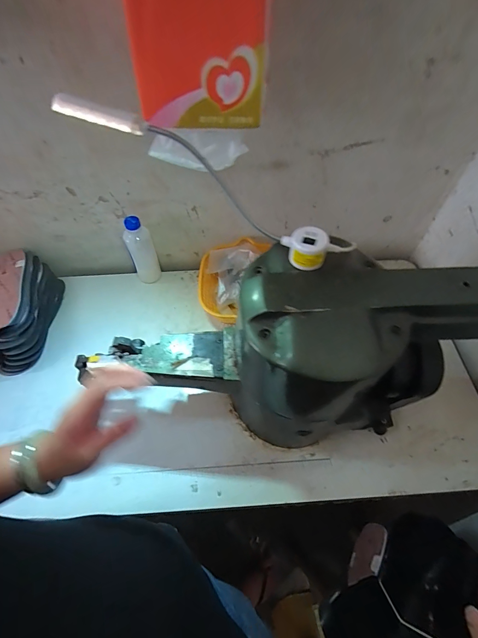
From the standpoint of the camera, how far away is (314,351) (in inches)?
12.15

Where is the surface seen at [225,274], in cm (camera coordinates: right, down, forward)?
(-3.2, -10.2, 70.8)

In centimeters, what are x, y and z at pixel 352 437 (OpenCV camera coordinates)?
(21.4, 22.3, 57.4)

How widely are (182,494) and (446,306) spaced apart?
492 millimetres

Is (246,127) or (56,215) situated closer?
(246,127)

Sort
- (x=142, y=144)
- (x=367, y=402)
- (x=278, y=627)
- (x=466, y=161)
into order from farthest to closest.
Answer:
(x=278, y=627)
(x=466, y=161)
(x=142, y=144)
(x=367, y=402)

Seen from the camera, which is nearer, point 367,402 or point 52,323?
point 367,402

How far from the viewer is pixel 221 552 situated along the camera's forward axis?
1.10 m

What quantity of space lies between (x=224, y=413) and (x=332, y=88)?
59.7cm

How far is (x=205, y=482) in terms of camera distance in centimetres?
53.2

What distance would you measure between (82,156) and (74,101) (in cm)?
29.2

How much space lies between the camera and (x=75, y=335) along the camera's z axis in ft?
2.24

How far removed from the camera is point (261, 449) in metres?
0.56

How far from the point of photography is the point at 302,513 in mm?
1088

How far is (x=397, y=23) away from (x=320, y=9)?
12.1 centimetres

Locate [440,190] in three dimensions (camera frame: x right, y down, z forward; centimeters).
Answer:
(43.6, -27.9, 65.8)

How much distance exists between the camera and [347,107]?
1.706ft

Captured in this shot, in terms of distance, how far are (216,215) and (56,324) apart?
17.36 inches

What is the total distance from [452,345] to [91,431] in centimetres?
69.0

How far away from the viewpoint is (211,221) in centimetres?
68.9

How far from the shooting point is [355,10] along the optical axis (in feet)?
1.34

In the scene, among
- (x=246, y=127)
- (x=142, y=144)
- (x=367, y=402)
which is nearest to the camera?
(x=246, y=127)

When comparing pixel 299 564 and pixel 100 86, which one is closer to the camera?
pixel 100 86
